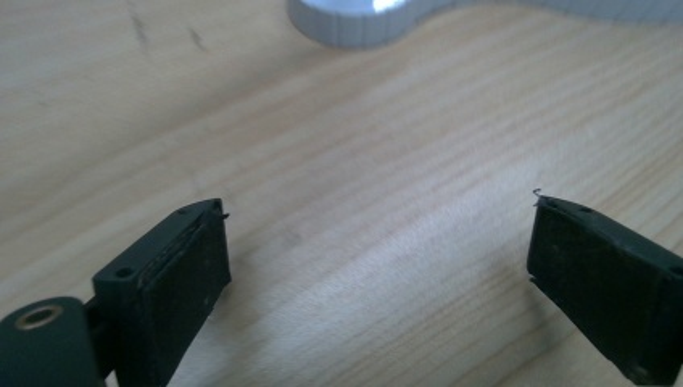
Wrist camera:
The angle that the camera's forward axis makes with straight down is 26°.
